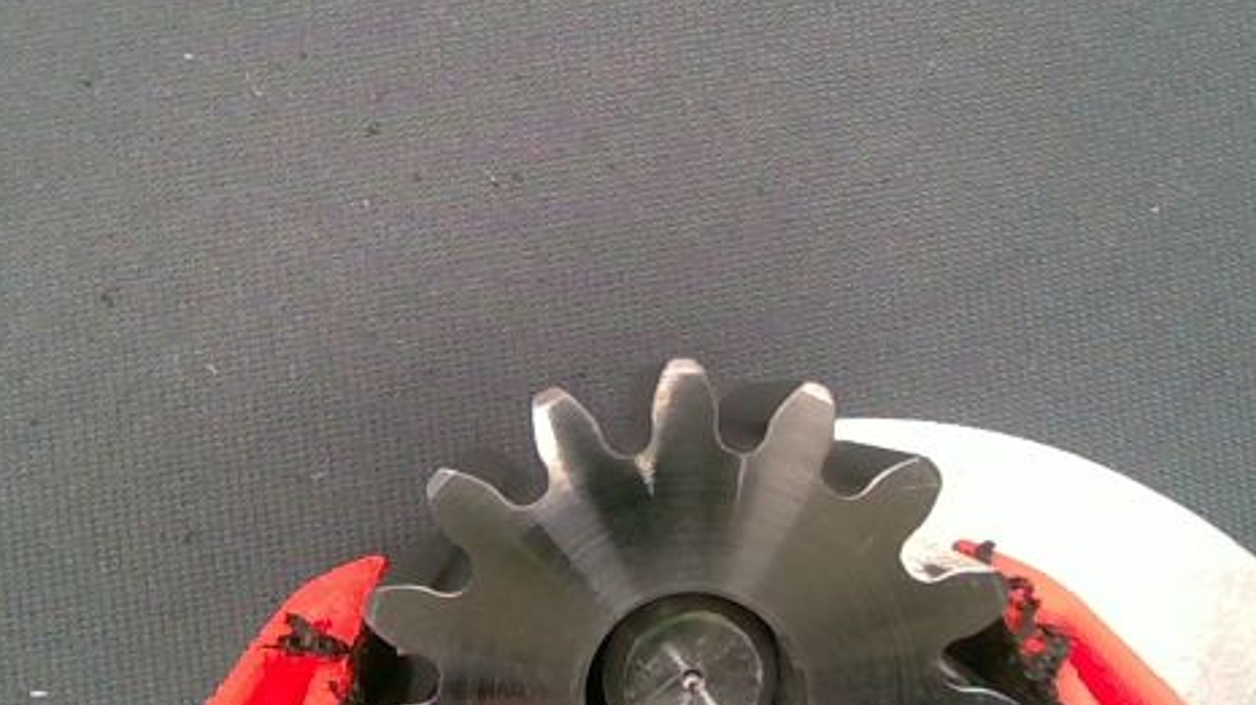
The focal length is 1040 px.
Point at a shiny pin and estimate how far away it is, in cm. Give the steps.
Position in the image: (698, 679)
Edges: (595, 682), (776, 682)
Size in the image = 776 - 595 = 181 px
Real size ≈ 1.3 cm
Distance from the camera = focal length × real size / size in the image = 1040 × 1.3 / 181 = 7.5 cm
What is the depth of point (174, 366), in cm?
11.6
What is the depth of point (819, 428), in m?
0.08
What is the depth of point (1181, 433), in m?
0.12
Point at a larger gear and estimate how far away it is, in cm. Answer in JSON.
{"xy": [517, 687], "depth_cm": 7.5}
